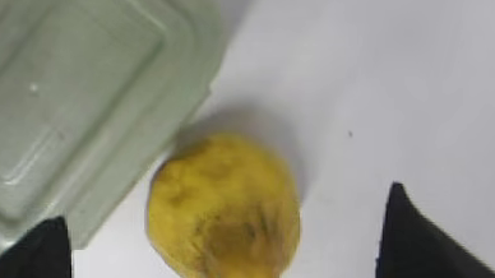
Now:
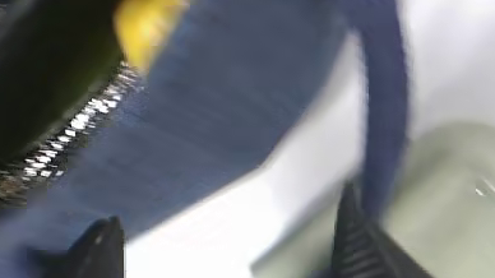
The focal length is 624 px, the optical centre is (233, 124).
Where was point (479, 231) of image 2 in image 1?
[70, 6]
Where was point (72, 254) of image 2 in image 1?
on the gripper
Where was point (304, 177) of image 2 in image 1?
out of view
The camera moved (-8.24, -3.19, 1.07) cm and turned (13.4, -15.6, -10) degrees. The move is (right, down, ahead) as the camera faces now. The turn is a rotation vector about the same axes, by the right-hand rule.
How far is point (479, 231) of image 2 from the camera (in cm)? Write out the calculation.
Same point in image 1: (70, 6)
Lens distortion: small
Corrected for the turn = (70, 6) rotated by (-13.4, 15.6, 10) degrees = (254, 144)
Disparity in x = 254 − 479 = -225 px
Pixels from centre = 254 − 233 = 21 px
Depth = (focal length × move right − pixels from centre × move ahead) ÷ disparity = (624 × (-8.24) − 21 × 1.07) ÷ (-225) = (-5141.76 − 22.47) ÷ (-225) = -5164.23 ÷ (-225) = 23.0 cm
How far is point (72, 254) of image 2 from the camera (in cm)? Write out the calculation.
Same point in image 1: it moves with the camera, so can't triangulate
Depth ≈ 10.1 cm
